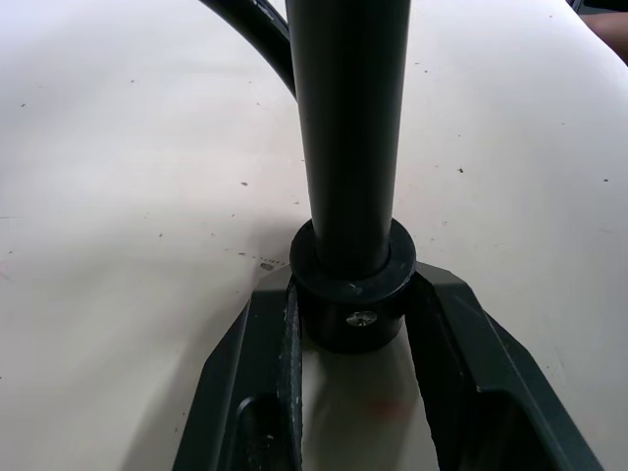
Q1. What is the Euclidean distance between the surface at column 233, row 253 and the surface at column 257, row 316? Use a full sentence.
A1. The Euclidean distance from the surface at column 233, row 253 to the surface at column 257, row 316 measures 49 millimetres.

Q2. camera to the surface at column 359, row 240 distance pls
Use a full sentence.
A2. From the viewpoint of this photo, the surface at column 359, row 240 is 72 millimetres away.

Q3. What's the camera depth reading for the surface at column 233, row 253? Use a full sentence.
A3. The distance from the camera to the surface at column 233, row 253 is 116 millimetres.

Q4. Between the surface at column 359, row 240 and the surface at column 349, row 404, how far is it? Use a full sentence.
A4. The vector from the surface at column 349, row 404 to the surface at column 359, row 240 has a length of 41 millimetres.

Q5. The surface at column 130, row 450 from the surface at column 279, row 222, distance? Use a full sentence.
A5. The distance of the surface at column 130, row 450 from the surface at column 279, row 222 is about 71 millimetres.

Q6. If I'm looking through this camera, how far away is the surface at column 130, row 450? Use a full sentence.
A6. The camera sees the surface at column 130, row 450 at a depth of 82 millimetres.

